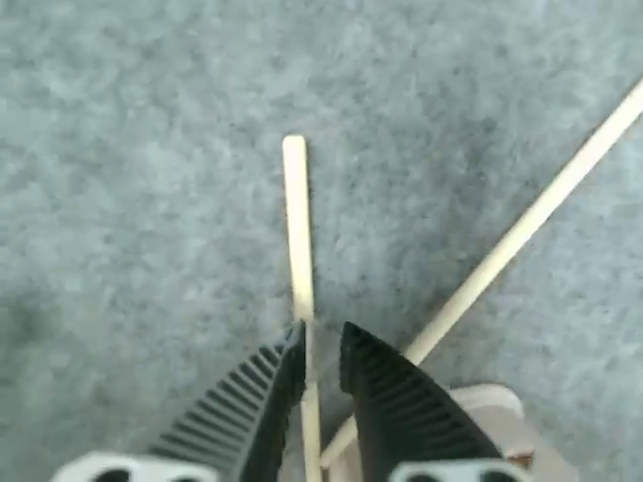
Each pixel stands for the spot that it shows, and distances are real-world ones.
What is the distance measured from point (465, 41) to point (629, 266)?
121mm

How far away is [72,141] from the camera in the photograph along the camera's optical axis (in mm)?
106

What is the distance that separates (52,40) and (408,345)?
0.451 ft

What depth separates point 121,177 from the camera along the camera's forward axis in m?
0.112

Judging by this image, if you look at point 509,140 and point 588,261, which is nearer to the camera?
point 509,140

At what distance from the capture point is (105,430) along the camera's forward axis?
14.1 cm

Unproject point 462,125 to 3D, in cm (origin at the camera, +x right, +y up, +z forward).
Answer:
(4.2, 3.5, 13.5)

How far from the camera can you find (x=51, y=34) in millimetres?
97

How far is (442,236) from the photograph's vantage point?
149 millimetres

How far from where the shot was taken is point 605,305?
0.187m

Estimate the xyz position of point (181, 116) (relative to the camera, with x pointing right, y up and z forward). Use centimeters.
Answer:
(-3.4, 3.1, 11.1)

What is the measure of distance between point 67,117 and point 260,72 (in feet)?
0.150

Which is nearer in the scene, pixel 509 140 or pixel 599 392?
pixel 509 140

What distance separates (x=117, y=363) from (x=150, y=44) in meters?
0.088

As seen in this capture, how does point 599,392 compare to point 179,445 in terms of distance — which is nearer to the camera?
point 179,445

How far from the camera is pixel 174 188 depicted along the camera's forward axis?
11.7 centimetres

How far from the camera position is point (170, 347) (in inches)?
5.35
